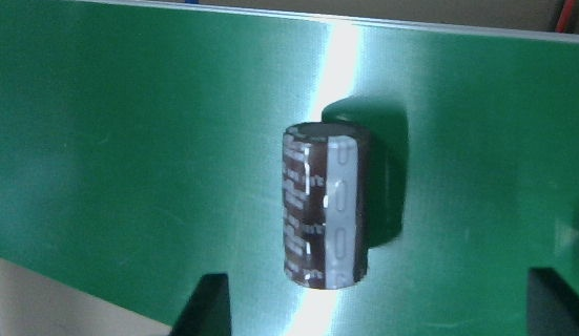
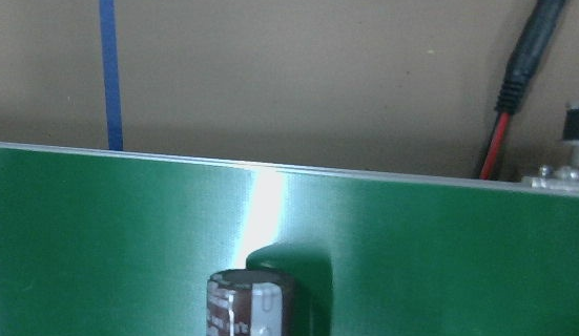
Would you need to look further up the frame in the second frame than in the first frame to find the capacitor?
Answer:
No.
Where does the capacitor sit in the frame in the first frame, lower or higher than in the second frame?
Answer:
Higher.
